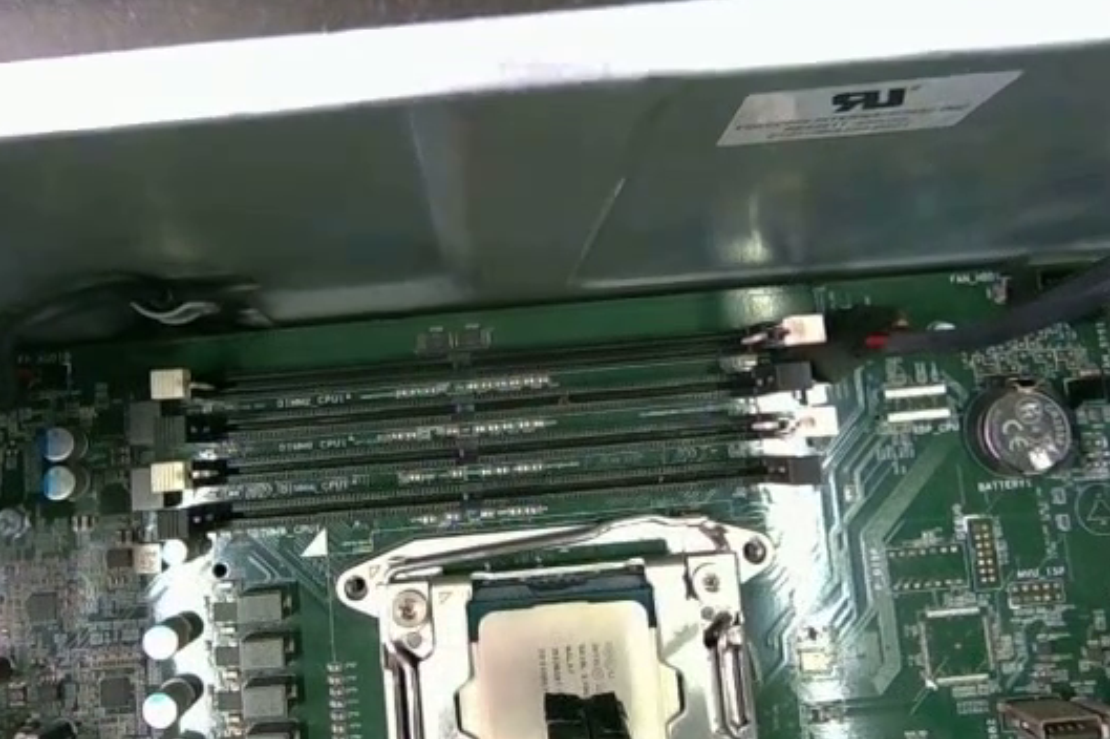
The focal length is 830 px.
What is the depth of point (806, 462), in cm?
17.9
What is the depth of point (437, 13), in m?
0.055
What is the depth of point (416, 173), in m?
0.114
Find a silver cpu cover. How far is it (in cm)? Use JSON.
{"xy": [496, 620], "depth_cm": 18.7}
